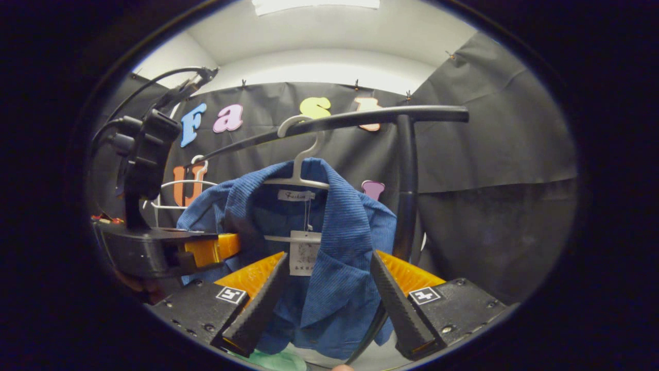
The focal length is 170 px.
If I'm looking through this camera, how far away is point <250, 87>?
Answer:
0.752m
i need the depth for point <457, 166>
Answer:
0.515m
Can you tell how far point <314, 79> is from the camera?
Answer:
0.924m
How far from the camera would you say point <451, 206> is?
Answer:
0.554m
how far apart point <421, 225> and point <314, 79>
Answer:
1.279m
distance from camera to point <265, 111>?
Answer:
0.837m
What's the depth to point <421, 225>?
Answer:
0.766m
